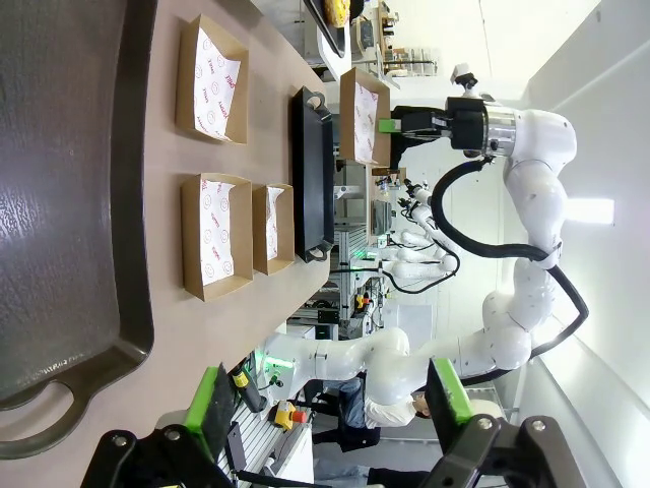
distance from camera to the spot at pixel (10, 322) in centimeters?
18.0
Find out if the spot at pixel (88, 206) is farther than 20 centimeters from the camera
Yes.
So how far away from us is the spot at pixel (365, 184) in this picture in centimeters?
238.7
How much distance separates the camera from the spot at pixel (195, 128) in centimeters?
38.1
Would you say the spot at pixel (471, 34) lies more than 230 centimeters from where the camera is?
Yes.
